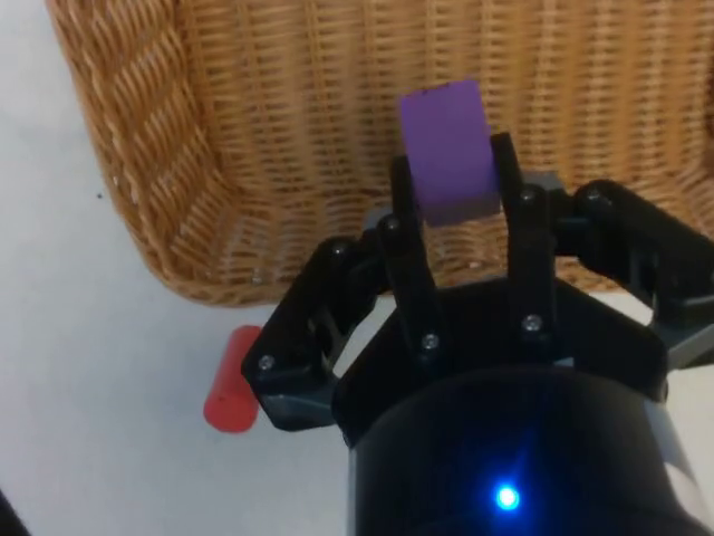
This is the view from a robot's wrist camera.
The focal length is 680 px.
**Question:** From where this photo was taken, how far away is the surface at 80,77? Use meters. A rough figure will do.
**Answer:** roughly 0.27 meters

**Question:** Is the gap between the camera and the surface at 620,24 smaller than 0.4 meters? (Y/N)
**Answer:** Y

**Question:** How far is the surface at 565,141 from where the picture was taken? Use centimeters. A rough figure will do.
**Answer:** roughly 33 centimeters

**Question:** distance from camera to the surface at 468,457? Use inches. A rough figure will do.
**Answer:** roughly 4 inches

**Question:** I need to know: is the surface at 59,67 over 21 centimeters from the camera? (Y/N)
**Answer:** Y

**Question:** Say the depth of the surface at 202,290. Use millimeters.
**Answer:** roughly 326 millimeters

